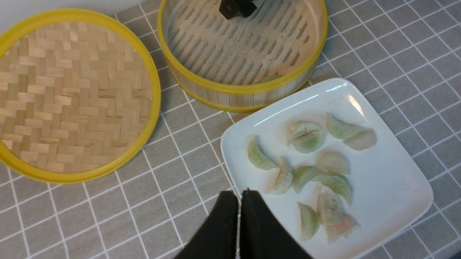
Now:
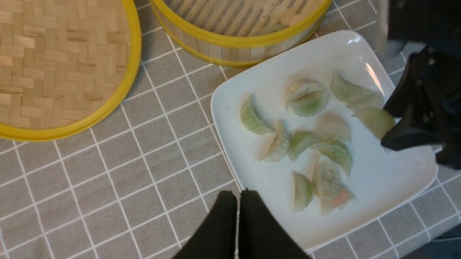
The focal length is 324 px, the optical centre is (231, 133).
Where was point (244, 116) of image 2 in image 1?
[250, 154]
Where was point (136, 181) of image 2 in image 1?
[155, 216]
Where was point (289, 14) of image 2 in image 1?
[285, 66]
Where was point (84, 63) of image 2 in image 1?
[112, 116]
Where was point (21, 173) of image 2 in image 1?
[53, 212]
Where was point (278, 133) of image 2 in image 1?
[282, 168]
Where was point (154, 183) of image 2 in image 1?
[171, 218]
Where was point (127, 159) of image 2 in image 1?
[147, 197]
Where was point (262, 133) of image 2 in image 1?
[268, 169]
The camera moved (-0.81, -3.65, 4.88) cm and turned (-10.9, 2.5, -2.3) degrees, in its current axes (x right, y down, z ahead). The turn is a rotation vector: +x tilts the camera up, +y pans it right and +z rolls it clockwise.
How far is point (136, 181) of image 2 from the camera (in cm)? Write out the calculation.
Same point in image 1: (155, 216)
Lens distortion: small
Corrected for the turn = (155, 216) rotated by (10.9, -2.5, 2.3) degrees = (140, 150)
Disparity in y = 150 − 181 = -31 px
Pixels from centre = 150 − 133 = 17 px
Depth = (focal length × move down − pixels from centre × move ahead) / disparity = (324 × (-3.65) − 17 × 4.88) / (-31) = (-1182.6 − 82.96) / (-31) = -1265.56 / (-31) = 40.8 cm
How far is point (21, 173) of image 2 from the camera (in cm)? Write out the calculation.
Same point in image 1: (53, 212)
Lens distortion: small
Corrected for the turn = (53, 212) rotated by (10.9, -2.5, 2.3) degrees = (37, 143)
Disparity in y = 143 − 173 = -30 px
Pixels from centre = 143 − 133 = 10 px
Depth = (focal length × move down − pixels from centre × move ahead) / disparity = (324 × (-3.65) − 10 × 4.88) / (-30) = (-1182.6 − 48.8) / (-30) = -1231.4 / (-30) = 41.0 cm
